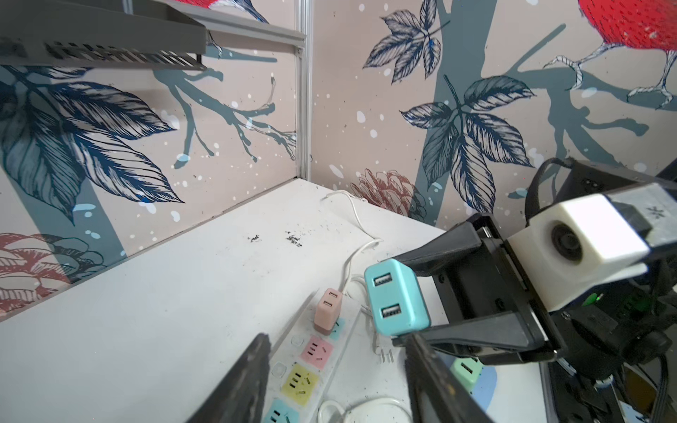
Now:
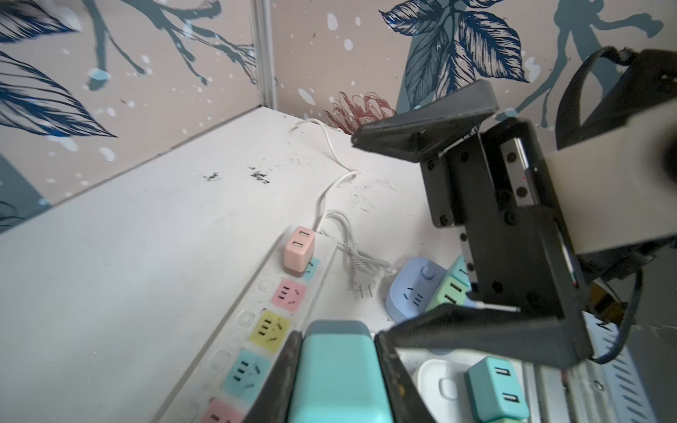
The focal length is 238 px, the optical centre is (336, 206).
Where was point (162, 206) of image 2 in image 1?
[212, 262]
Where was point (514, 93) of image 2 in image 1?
[522, 175]
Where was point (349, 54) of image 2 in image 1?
[374, 140]
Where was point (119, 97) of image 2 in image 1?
[193, 173]
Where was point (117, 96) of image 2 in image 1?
[191, 172]
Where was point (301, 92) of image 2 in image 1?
[332, 167]
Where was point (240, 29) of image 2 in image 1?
[287, 120]
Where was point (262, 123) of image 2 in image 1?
[297, 193]
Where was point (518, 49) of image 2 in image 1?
[521, 141]
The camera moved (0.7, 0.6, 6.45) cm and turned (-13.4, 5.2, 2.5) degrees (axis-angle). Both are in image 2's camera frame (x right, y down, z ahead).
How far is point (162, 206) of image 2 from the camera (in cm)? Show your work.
Match in image 1: (212, 262)
Lens distortion: small
Without the rotation = (212, 262) rotated by (13.4, -5.2, -2.5) degrees = (189, 213)
Shift in x = 189 - 162 = 27 px
Pixels from centre = 189 - 336 = -147 px
Depth = (focal length × move right - pixels from centre × move ahead) / shift = (238 × 0.7 - (-147) × 6.45) / 27 = (166.6 - (-948.15)) / 27 = 1114.75 / 27 = 41.3 cm
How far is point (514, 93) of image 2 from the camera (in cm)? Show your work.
Match in image 1: (522, 175)
Lens distortion: small, but non-square pixels can throw off triangulation
Estimated depth ≈ 50.2 cm
